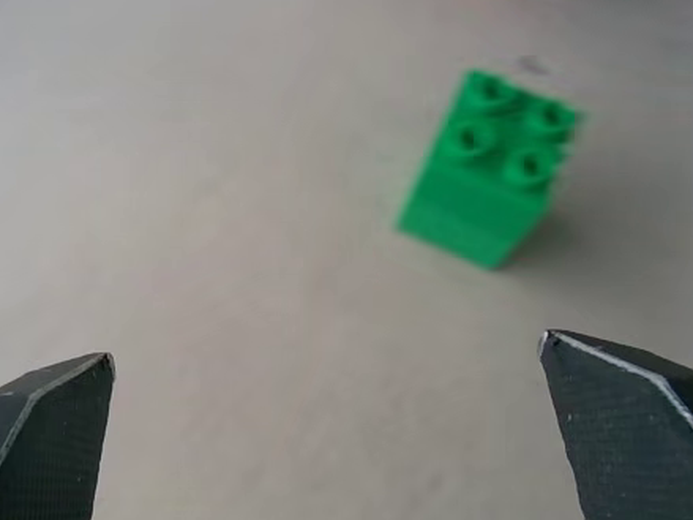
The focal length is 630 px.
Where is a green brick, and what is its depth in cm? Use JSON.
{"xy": [480, 198], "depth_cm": 15.4}
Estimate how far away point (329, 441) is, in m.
0.164
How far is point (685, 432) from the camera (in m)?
0.067
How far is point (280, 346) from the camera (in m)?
0.173
